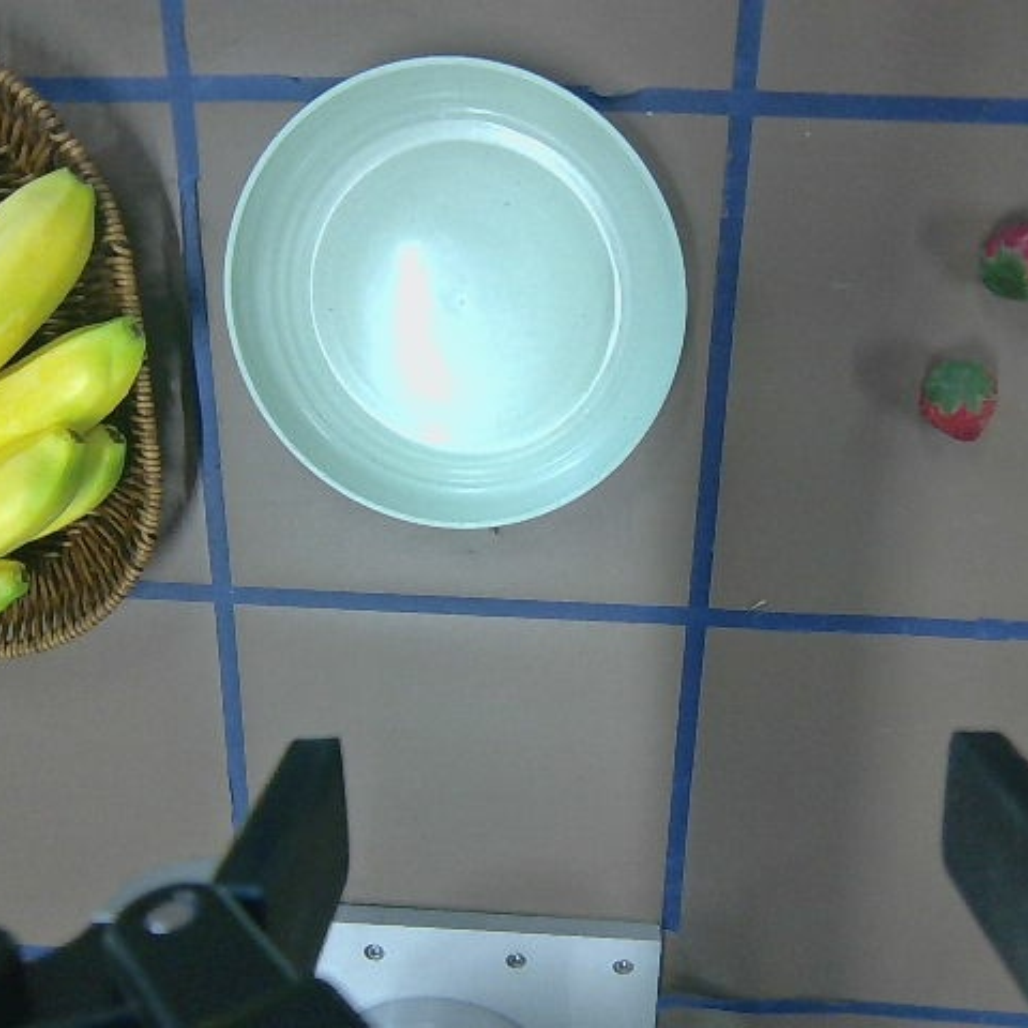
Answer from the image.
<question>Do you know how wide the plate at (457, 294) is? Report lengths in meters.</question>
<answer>Somewhere near 0.195 m.</answer>
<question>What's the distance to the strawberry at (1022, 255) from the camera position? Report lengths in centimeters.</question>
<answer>Roughly 40.5 cm.</answer>
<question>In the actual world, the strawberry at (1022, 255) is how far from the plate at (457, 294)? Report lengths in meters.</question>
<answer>It's about 0.236 m.</answer>
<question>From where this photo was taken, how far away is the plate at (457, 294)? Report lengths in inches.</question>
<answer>Maybe 17.4 in.</answer>
